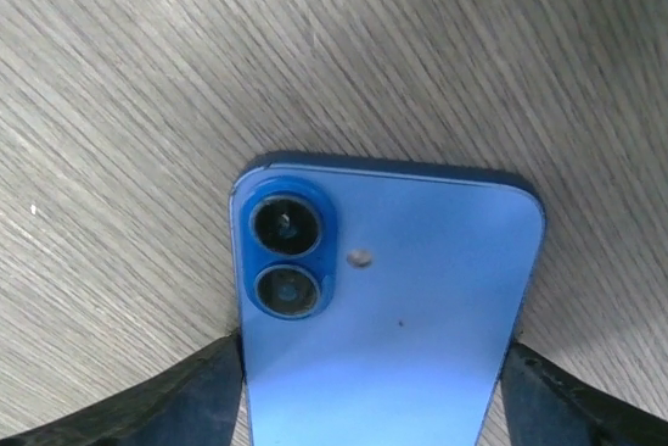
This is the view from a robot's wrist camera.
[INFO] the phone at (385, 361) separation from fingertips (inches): 0.4
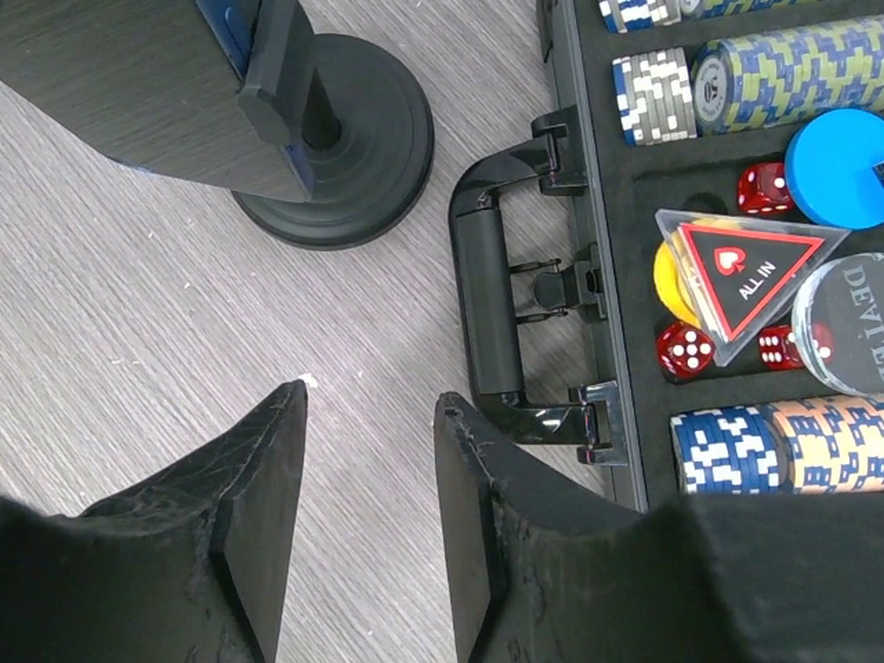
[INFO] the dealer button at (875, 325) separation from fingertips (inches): 8.6
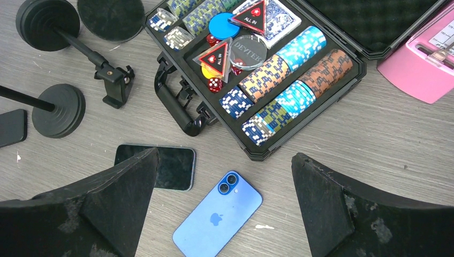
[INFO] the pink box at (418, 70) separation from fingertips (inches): 12.7
